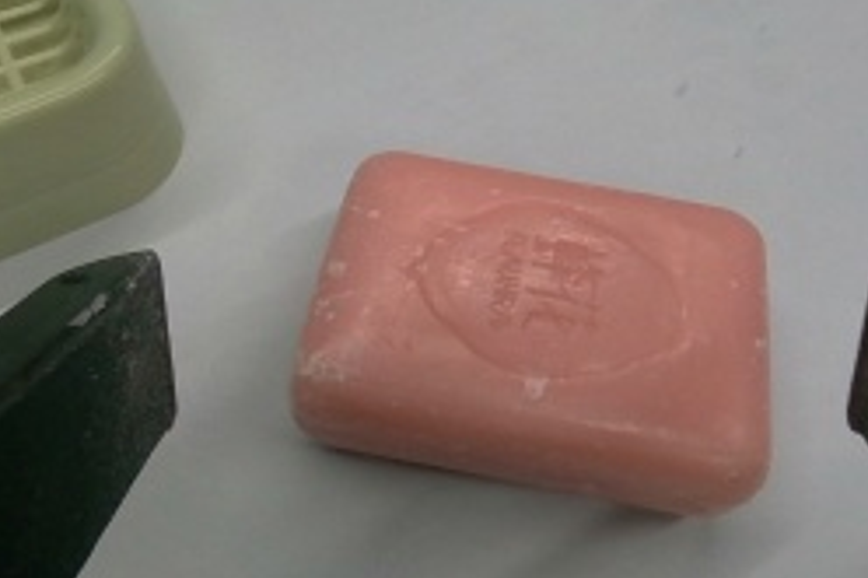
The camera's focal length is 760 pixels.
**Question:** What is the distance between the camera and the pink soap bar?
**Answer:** Roughly 0.120 m from the viewpoint.

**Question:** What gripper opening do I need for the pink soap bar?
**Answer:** Looks like 0.073 m.

